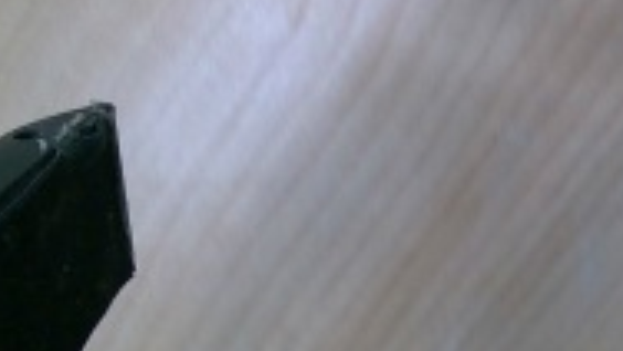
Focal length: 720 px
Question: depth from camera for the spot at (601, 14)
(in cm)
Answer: approximately 13.1 cm

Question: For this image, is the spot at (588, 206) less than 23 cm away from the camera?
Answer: yes

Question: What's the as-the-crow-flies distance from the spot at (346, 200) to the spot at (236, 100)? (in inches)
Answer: approximately 1.2 in

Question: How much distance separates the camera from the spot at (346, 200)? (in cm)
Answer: approximately 15.5 cm

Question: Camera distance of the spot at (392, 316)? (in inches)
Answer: approximately 6.3 in

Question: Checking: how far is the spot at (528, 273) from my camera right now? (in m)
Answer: approximately 0.149 m

